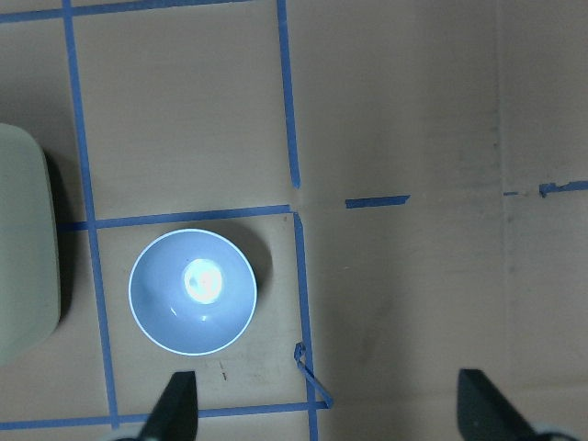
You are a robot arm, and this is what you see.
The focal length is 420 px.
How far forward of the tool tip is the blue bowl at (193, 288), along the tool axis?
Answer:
34 cm
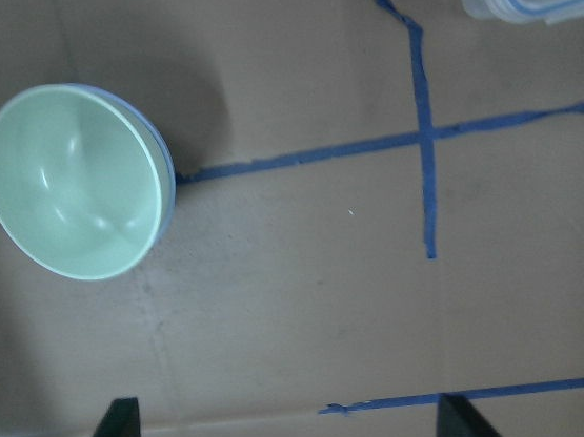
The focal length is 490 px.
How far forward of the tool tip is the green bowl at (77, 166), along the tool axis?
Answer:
24 cm
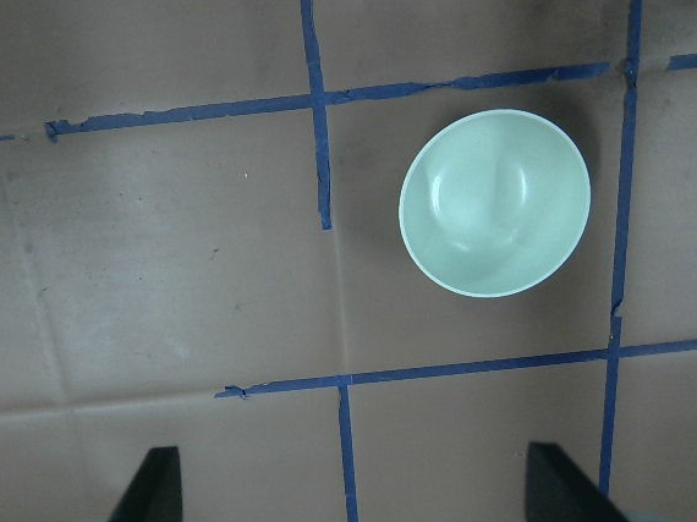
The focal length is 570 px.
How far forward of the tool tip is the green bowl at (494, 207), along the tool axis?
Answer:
30 cm
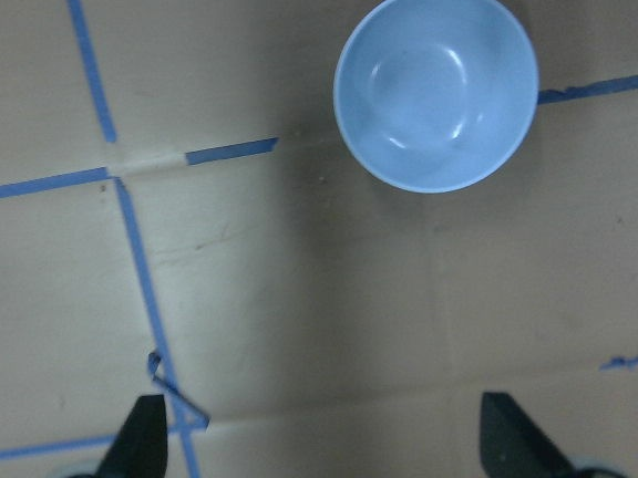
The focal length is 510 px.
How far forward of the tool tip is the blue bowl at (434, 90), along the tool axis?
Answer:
24 cm
